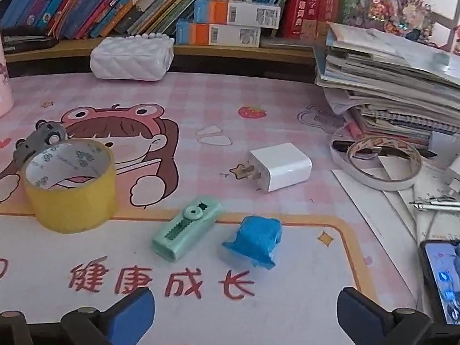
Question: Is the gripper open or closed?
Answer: Wide open

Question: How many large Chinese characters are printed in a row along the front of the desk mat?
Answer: There are four large characters.

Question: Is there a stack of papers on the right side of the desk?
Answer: Yes, papers are stacked on the right side of the desk.

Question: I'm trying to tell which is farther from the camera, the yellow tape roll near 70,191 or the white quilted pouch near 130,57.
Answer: white quilted pouch

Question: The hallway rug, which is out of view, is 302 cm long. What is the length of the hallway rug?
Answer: The hallway rug is 302 cm long.

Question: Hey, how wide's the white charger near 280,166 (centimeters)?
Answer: 5.9

